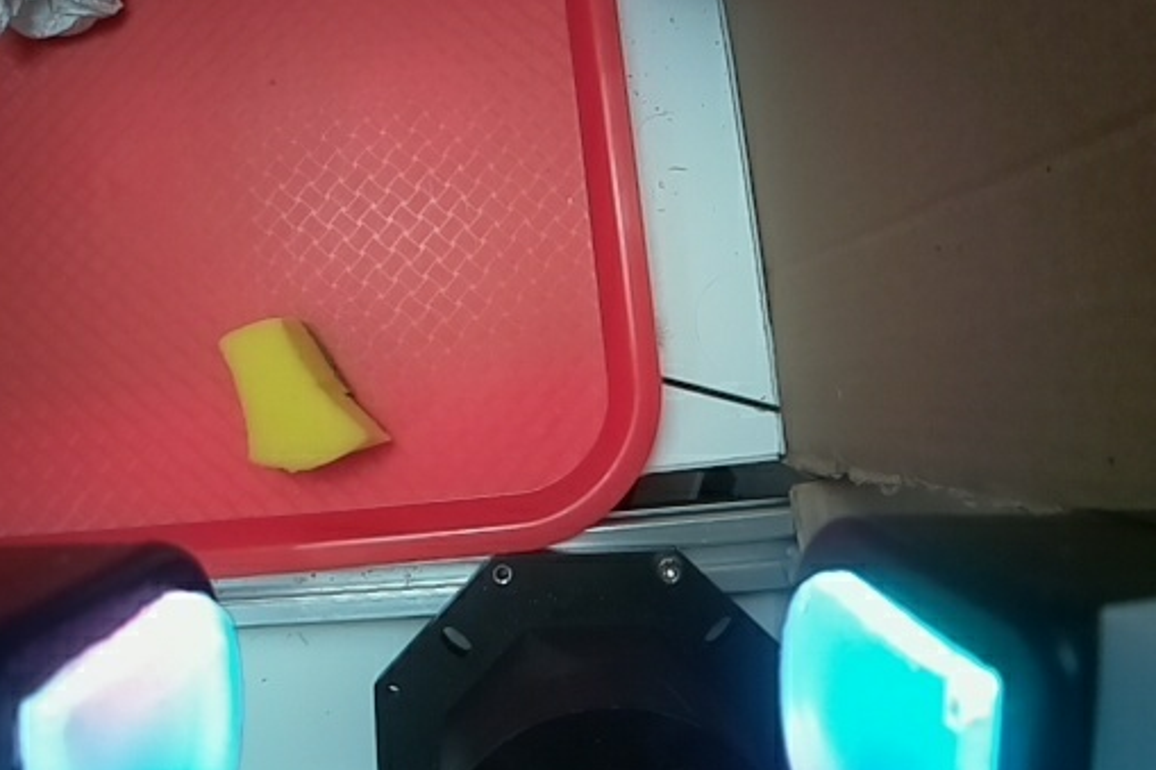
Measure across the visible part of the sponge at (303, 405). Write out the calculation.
Physical span: about 5.4 cm
Endpoints: (269, 318), (326, 464)
Span in pixels = sqrt((326 - 269)^2 + (464 - 318)^2) = 157 px
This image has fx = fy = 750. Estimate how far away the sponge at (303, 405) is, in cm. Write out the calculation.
Distance = focal length * physical span / span in pixels = 750 * 5.4 / 157 = 25.8 cm
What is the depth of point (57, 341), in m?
0.29
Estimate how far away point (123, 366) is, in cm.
29.1
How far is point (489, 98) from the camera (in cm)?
29.4
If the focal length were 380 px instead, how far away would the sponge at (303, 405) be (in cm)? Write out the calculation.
Distance = focal length * physical span / span in pixels = 380 * 5.4 / 157 = 13.1 cm
